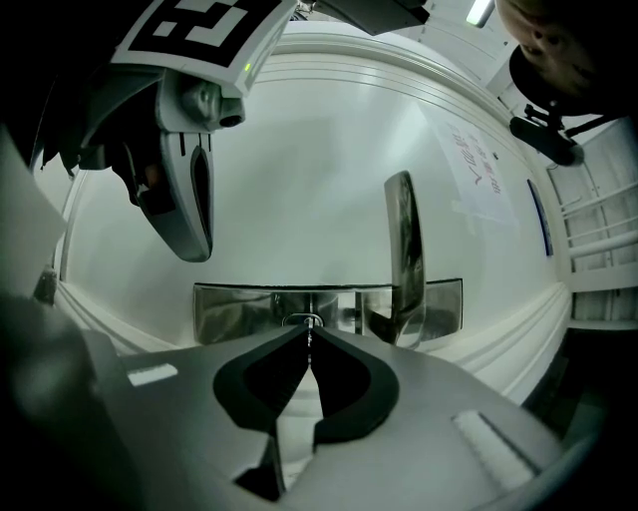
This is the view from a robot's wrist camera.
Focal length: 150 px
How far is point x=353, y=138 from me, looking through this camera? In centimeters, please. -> Maybe 18.9 centimeters.
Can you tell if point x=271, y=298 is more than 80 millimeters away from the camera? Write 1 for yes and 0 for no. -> 1
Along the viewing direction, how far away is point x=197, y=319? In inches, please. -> Roughly 5.5 inches from the viewpoint.
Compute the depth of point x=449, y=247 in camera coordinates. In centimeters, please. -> Depth: 16.8 centimeters.
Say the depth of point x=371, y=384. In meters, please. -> 0.046 meters or so.
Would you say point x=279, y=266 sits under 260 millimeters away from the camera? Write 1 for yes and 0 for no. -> 1
